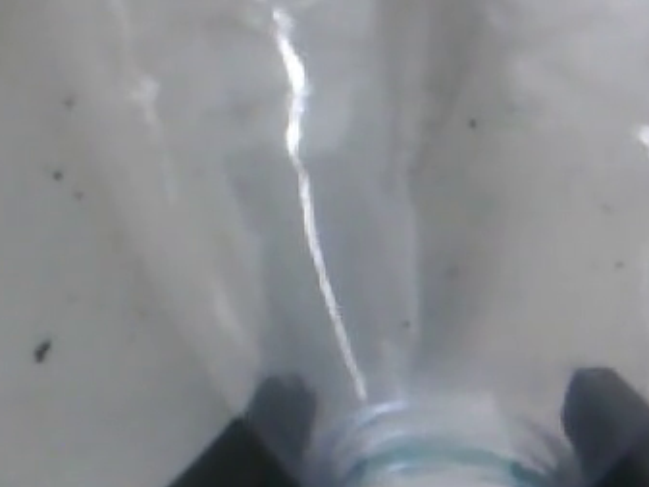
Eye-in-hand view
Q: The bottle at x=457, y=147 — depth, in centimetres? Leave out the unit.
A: 11.7
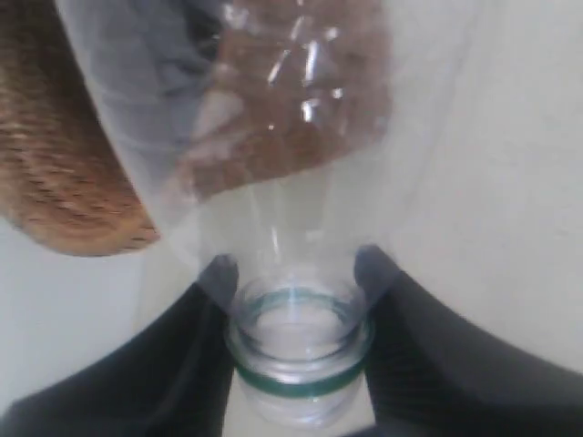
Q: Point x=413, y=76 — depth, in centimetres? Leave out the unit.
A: 35.1
